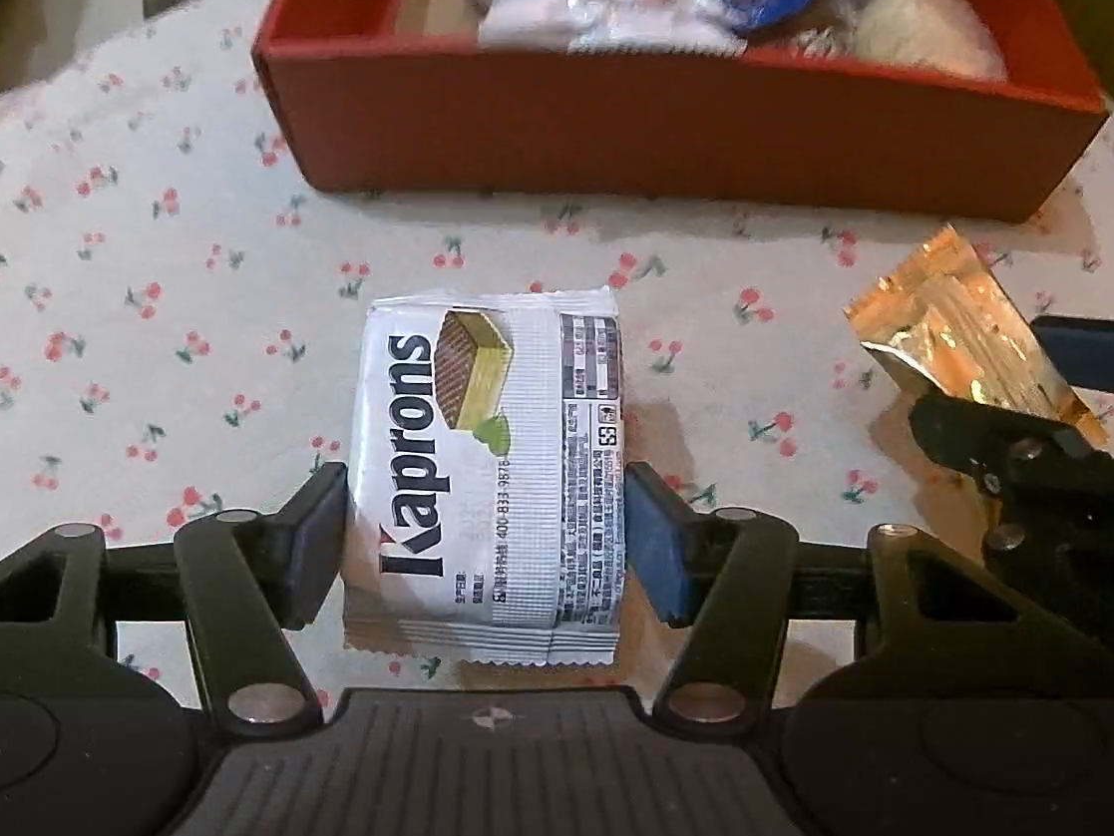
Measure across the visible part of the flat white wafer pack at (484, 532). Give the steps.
Real size ~ 7.7 cm
Endpoints: (484, 296), (484, 662)
Size in pixels = 662 - 296 = 366 px
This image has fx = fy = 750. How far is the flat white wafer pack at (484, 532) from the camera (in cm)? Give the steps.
Distance from the camera = focal length * real size / size in pixels = 750 * 7.7 / 366 = 15.8 cm
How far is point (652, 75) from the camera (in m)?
0.20
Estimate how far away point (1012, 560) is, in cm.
9.2
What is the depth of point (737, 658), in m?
0.07
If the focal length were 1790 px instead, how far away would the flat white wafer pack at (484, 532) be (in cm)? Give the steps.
Distance from the camera = focal length * real size / size in pixels = 1790 * 7.7 / 366 = 37.7 cm
